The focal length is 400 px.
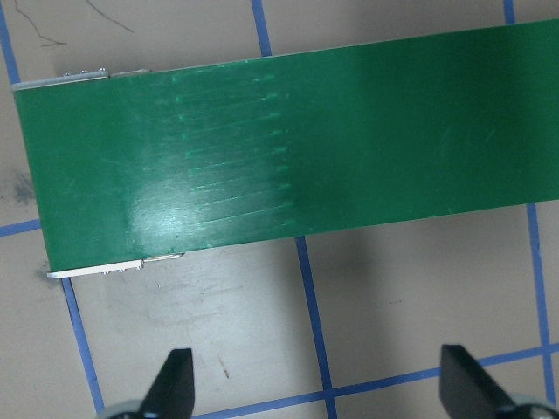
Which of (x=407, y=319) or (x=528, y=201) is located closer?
(x=528, y=201)

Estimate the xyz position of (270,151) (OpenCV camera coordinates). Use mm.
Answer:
(-11, -48, 342)

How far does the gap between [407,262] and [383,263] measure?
25 millimetres

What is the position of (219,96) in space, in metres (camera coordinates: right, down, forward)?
(-0.053, -0.093, 0.335)

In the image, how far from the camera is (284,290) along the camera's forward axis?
424 mm

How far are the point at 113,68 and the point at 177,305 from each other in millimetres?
246

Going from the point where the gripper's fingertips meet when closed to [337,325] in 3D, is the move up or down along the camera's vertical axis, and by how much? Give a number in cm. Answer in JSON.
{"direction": "down", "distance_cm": 6.6}

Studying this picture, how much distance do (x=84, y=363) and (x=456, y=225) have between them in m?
0.42

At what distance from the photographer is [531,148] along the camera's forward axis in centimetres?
34.7

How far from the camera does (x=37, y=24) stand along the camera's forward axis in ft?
1.27

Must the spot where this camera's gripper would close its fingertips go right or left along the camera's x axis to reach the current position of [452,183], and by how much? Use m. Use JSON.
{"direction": "right", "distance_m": 0.134}

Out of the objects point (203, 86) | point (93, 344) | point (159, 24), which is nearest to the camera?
point (203, 86)

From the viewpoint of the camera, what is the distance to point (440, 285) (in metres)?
0.43

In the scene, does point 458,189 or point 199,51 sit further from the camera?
point 199,51

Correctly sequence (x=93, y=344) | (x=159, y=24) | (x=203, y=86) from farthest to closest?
(x=93, y=344) → (x=159, y=24) → (x=203, y=86)

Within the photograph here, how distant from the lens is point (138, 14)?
0.39 m

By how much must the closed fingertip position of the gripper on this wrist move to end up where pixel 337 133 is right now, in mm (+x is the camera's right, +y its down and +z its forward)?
(34, -123, 183)

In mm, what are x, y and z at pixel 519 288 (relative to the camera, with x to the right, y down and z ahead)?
(252, 85, 431)

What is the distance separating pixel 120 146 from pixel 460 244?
34.5cm

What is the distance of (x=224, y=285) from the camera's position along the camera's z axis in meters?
0.42

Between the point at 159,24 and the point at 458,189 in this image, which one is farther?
the point at 159,24

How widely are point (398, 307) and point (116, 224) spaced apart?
0.29 metres

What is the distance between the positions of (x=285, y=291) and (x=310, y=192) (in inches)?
5.08

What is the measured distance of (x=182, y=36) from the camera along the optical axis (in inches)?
15.46

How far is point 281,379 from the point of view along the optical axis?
43.4cm

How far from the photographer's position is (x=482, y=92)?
13.50 inches

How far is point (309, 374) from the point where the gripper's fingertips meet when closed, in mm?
300
